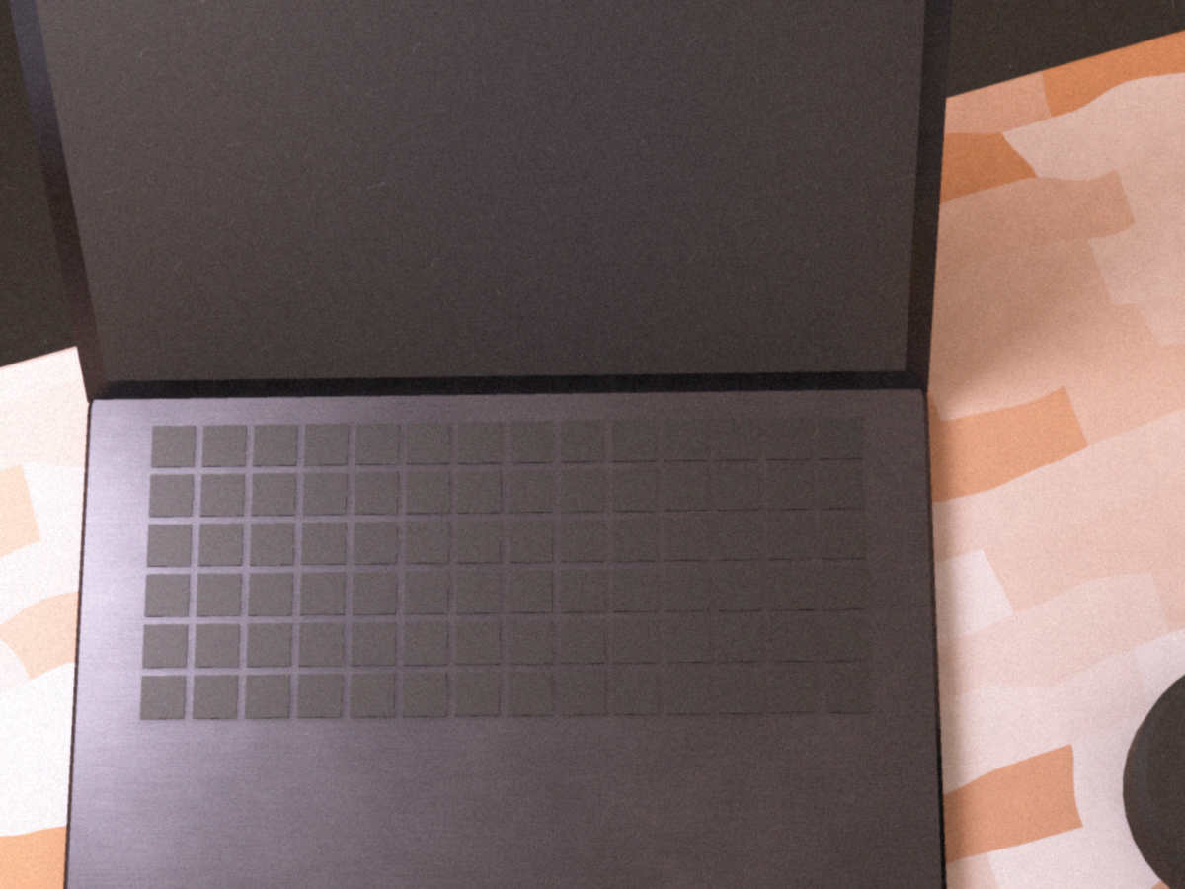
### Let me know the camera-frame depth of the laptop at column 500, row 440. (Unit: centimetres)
108.7 cm

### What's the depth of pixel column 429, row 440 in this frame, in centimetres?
108.8 cm

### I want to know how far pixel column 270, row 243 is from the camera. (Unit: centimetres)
104.6 cm

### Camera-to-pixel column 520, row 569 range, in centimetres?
107.3 cm

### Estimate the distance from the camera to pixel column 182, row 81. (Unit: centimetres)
99.9 cm

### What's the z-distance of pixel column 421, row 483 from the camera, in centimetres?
108.3 cm

